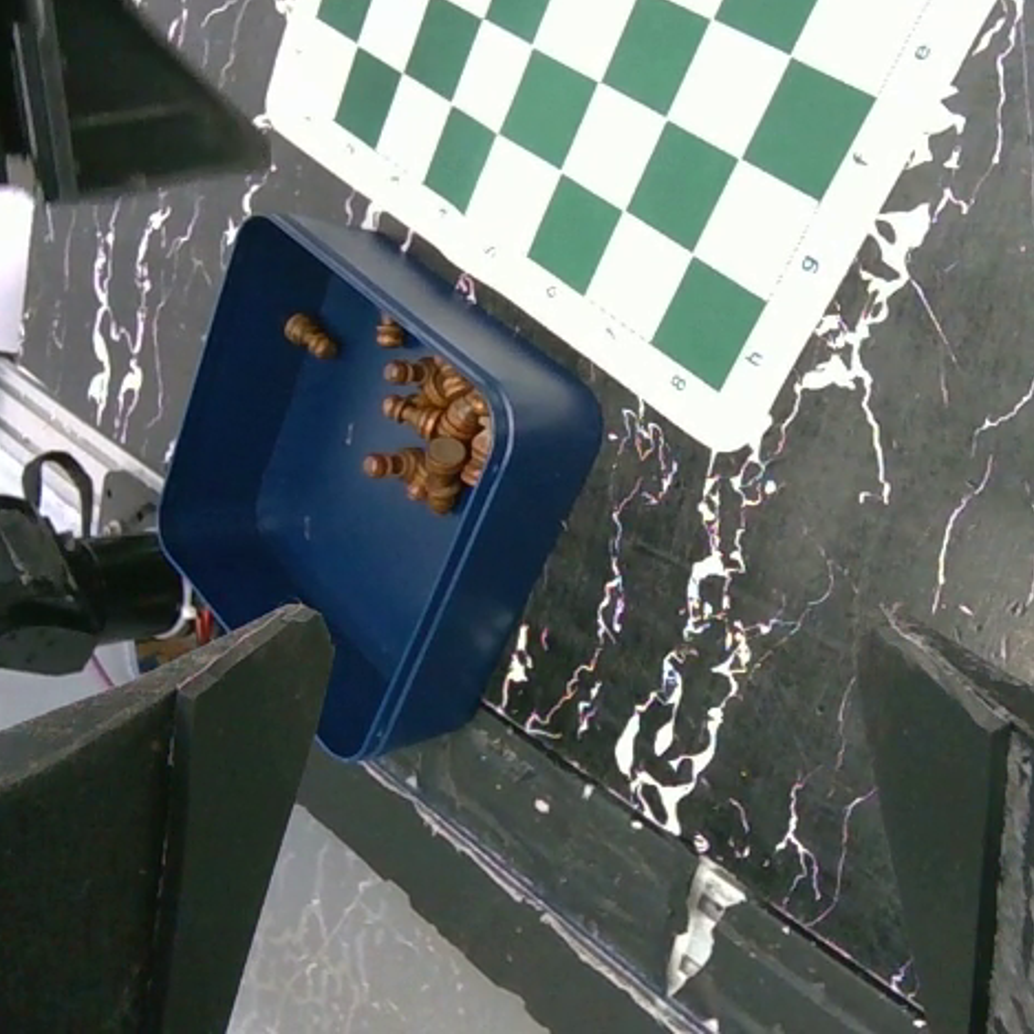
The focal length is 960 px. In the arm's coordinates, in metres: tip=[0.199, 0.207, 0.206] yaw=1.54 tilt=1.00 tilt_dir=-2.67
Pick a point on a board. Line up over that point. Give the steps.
Board: at (636, 135)
Where the gripper would land: (969, 546)
Offset right in the image ≈ -0.124 m
Offset up in the image ≈ 0.153 m
Image right, in the arm's axes = (cos(yaw), sin(yaw)) = (cos(1.54), sin(1.54)) = (0.031, 1.000)
Image up, in the arm's axes = (-sin(yaw), cos(yaw)) = (-1.000, 0.031)
Move = offset right × image right + offset up × image up = -0.124 × (0.031, 1.000) + 0.153 × (-1.000, 0.031) = (-0.157, -0.119) m
New position = tip + move = (0.199, 0.207) + (-0.157, -0.119) = (0.042, 0.088) m
Distance to move = √((-0.157)² + (-0.119)²) = 0.197 m
Lined up already (within 0.02 m)? 0.197 ≥ 0.02, so no
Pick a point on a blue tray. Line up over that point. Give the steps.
Blue tray: at (285, 528)
Where the gripper would land: (969, 546)
Offset right in the image ≈ -0.356 m
Offset up in the image ≈ -0.003 m
Image right, in the arm's axes = (cos(yaw), sin(yaw)) = (cos(1.54), sin(1.54)) = (0.031, 1.000)
Image up, in the arm's axes = (-sin(yaw), cos(yaw)) = (-1.000, 0.031)
Move = offset right × image right + offset up × image up = -0.356 × (0.031, 1.000) + (-0.003) × (-1.000, 0.031) = (-0.008, -0.356) m
New position = tip + move = (0.199, 0.207) + (-0.008, -0.356) = (0.191, -0.149) m
Distance to move = √((-0.008)² + (-0.356)²) = 0.356 m
Lined up already (within 0.02 m)? 0.356 ≥ 0.02, so no
